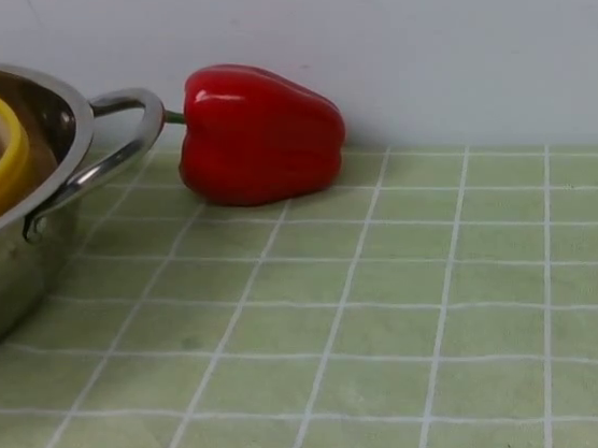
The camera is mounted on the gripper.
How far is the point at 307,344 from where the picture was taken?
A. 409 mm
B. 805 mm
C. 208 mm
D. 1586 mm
A.
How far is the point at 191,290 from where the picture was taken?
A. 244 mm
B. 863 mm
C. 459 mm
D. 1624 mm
C.
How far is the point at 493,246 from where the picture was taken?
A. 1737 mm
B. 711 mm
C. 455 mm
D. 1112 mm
C.
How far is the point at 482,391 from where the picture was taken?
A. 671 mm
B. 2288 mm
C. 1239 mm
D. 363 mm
D.
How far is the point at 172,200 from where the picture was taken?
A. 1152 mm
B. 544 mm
B.
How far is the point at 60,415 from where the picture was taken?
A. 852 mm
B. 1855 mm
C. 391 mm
C.
